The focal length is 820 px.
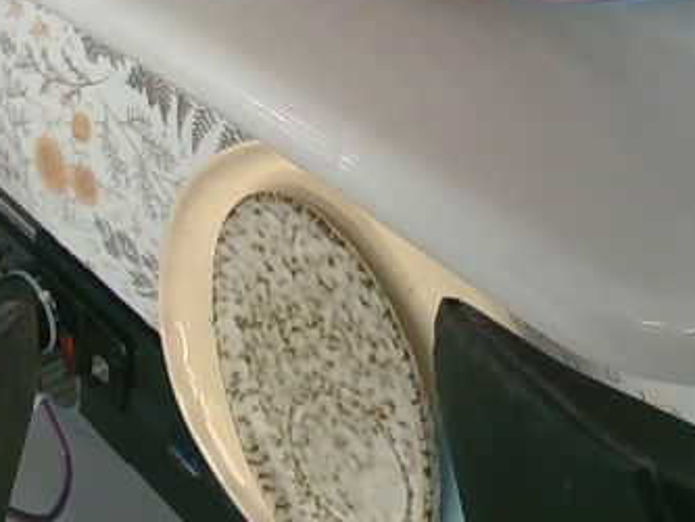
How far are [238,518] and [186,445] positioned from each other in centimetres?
5.7

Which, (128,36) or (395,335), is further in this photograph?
(395,335)

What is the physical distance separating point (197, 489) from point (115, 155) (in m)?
0.225

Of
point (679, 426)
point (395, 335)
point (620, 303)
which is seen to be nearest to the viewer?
point (679, 426)

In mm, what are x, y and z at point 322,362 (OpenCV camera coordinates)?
(-11, 40, 334)

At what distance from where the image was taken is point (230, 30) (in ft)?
0.706

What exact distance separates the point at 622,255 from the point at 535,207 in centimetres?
1.9

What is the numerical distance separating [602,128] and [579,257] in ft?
0.172

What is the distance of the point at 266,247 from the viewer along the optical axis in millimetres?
331

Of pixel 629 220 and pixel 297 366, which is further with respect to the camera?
pixel 297 366

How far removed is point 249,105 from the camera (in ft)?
0.663

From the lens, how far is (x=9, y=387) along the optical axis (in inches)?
4.98

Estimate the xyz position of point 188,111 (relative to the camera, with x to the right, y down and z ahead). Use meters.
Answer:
(-0.083, -0.078, 0.419)

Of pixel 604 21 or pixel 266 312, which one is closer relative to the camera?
pixel 604 21

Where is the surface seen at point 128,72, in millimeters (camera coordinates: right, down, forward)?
(-122, -105, 442)

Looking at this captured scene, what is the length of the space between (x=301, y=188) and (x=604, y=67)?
12.2 cm

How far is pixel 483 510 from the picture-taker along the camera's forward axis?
124 millimetres

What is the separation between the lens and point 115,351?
54.4 centimetres

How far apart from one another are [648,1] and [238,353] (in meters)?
0.216

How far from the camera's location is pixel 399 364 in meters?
0.305

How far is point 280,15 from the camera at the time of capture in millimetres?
229

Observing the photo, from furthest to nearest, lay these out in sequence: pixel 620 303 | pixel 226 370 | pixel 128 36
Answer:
pixel 226 370 > pixel 128 36 > pixel 620 303

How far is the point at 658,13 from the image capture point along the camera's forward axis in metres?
0.244
